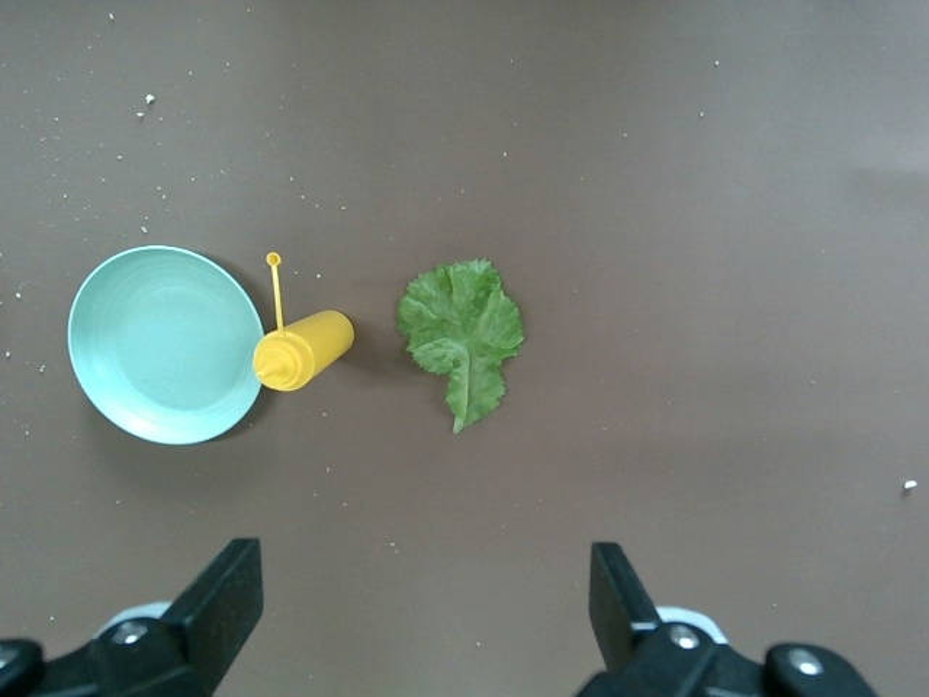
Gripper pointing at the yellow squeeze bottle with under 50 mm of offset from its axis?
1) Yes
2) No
2
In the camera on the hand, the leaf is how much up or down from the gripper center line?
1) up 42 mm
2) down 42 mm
1
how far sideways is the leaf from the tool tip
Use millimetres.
Right 6 mm.
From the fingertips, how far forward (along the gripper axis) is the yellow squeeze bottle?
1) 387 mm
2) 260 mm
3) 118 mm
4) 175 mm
2
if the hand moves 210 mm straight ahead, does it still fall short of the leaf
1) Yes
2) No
1
